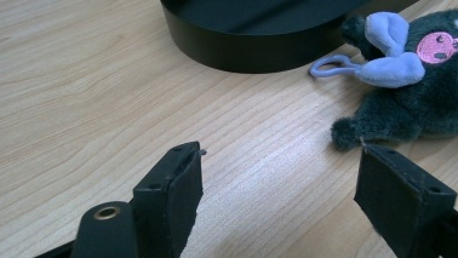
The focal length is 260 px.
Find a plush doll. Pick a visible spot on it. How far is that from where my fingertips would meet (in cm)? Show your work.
Where the fingertips would meet: at (277, 163), depth ≈ 11.4 cm
Plush doll: at (436, 68), depth ≈ 12.7 cm
Ahead = object depth − fingertip depth = 12.7 − 11.4 = 1.3 cm
Right of the fingertips ≈ 7.9 cm
Down from the fingertips ≈ -4.5 cm
Straight-line distance = √(ahead² + right² + down²) = √(1.3² + 7.9² + (-4.5)²) = 9.2 cm
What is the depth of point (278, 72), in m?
0.189
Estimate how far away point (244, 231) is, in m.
0.126
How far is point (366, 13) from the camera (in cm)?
19.5
